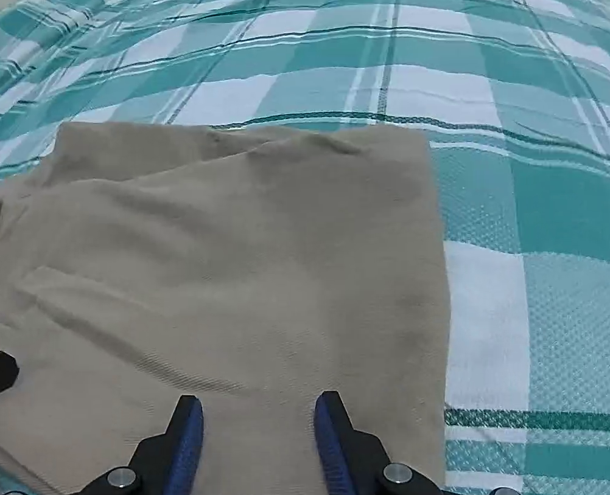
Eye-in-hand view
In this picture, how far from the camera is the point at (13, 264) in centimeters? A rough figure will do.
The distance from the camera to the point at (13, 264) is 19 cm.
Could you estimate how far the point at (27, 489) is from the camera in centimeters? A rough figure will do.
Looking through the camera, the point at (27, 489) is about 9 cm away.
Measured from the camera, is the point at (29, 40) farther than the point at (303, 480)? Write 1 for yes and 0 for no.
1
